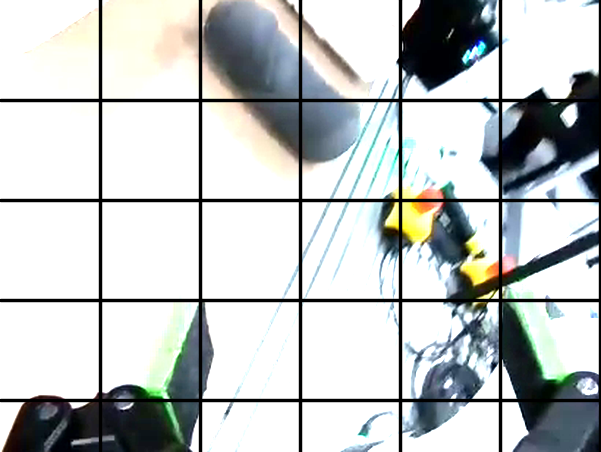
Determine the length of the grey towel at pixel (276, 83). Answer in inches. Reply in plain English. I'd guess 8.3 inches.
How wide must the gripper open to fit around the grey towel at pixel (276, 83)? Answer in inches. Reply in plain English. Roughly 3.3 inches.
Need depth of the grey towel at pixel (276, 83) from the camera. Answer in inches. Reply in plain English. Depth: 21.5 inches.
